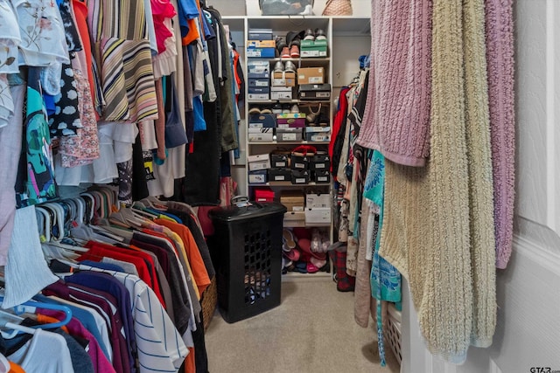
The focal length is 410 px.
[INFO] distance between the black plastic storage crate at (247, 258) and the closet shelving unit at (335, 73): 1.52 metres
[INFO] distance between the white basket at (393, 330) and pixel (78, 237): 1.33 metres
[INFO] distance between pixel (439, 159) and pixel (23, 112): 0.81 metres
[INFO] the black plastic storage crate distance from viewpoint: 2.19 metres
[INFO] nearest pick (the closet shelving unit, the white basket): The white basket
[INFO] pixel (23, 112) depth beyond pixel (439, 159): 0.12 metres
[INFO] pixel (78, 237) distance to camera: 1.30 metres
[INFO] pixel (392, 98) camera distance: 0.76 metres
